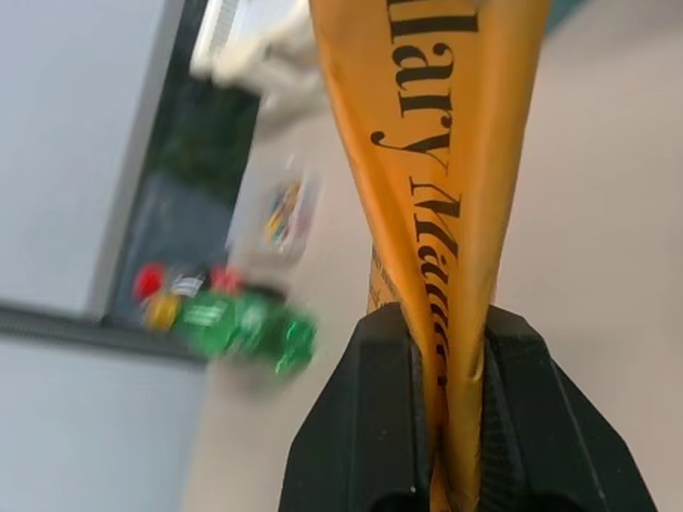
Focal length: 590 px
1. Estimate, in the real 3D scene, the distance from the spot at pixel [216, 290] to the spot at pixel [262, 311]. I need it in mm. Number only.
48
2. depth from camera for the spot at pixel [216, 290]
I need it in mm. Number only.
537
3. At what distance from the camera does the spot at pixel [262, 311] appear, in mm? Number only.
525
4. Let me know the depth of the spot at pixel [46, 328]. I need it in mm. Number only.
821
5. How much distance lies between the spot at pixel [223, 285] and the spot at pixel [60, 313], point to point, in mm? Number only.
399
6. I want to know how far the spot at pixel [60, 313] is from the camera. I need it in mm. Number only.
834
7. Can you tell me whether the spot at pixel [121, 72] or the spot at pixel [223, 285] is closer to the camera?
spot at pixel [223, 285]
